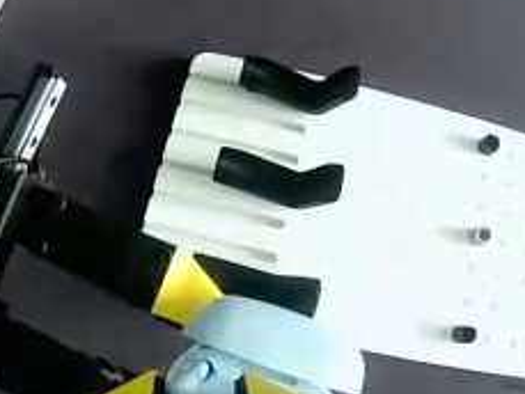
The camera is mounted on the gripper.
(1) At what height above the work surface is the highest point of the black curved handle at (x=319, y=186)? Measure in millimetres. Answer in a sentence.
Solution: Its top is 43mm up.
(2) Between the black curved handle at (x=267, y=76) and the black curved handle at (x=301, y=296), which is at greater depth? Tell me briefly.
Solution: Looks like the black curved handle at (x=267, y=76).
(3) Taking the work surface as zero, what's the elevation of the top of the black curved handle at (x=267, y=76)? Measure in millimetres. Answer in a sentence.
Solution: Its top is 44mm up.
